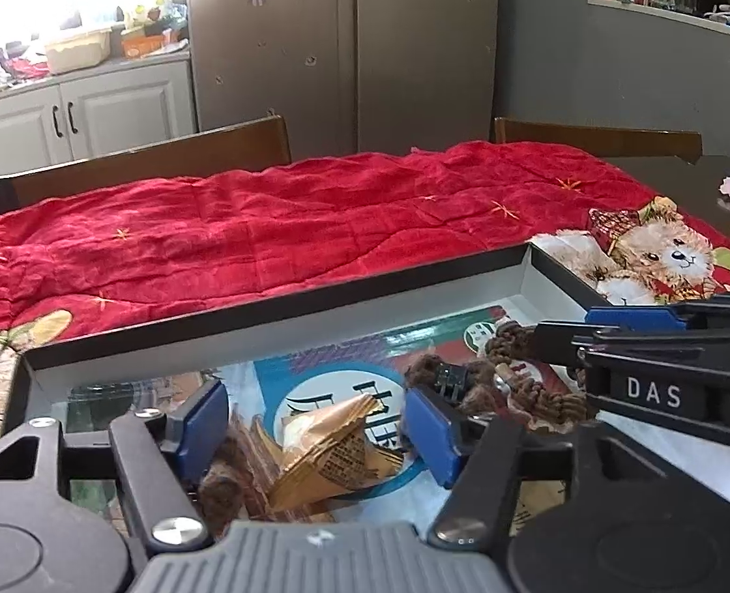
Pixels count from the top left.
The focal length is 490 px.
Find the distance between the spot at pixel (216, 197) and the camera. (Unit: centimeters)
43
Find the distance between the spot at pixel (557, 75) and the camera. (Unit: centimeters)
122
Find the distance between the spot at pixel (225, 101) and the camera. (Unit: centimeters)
118
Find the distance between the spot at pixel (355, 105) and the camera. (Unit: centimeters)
131
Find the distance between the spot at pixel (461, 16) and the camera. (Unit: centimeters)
125
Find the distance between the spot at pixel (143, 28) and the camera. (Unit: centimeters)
141
